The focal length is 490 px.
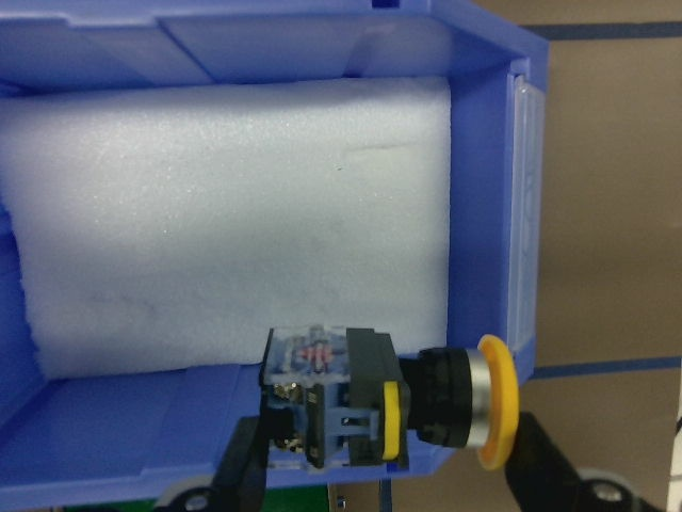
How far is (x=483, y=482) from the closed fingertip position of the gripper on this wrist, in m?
0.268

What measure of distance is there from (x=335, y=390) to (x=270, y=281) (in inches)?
6.94

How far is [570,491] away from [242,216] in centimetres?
22.8

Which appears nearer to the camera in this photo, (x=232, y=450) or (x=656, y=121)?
(x=232, y=450)

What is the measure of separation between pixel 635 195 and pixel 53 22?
355 millimetres

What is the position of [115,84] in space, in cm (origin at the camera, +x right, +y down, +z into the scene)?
(-12.2, -9.3, 26.4)

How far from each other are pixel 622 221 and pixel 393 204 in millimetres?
174

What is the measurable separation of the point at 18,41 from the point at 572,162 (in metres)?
0.319

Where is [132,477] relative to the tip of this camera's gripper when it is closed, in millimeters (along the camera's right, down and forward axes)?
(-102, 35, 48)

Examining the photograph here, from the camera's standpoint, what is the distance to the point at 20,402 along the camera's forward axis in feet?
0.908

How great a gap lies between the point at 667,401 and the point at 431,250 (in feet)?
0.790

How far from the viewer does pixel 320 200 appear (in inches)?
11.70

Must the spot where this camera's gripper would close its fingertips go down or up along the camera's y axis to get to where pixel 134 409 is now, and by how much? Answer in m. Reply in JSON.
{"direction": "down", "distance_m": 0.024}

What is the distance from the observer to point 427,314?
32.0 cm

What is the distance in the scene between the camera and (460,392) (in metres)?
0.139

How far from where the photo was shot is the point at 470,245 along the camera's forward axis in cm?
29.8

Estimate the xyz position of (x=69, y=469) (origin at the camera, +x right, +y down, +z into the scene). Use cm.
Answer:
(-11.9, 9.2, 21.4)

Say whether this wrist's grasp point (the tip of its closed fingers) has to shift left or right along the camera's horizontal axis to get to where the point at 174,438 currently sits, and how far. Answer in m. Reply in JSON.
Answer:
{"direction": "left", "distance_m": 0.093}

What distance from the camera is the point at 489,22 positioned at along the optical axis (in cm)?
21.8

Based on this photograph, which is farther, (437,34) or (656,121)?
(656,121)

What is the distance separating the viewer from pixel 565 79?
326 mm

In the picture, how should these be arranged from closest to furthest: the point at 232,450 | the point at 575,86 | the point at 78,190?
the point at 232,450
the point at 78,190
the point at 575,86

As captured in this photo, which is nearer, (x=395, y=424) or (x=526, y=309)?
(x=395, y=424)

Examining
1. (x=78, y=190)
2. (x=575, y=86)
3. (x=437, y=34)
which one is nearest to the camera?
(x=437, y=34)

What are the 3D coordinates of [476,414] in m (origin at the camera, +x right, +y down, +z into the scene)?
(0.037, 0.044, 0.137)

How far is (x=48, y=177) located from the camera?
0.276 meters

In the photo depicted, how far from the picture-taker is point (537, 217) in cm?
28.6
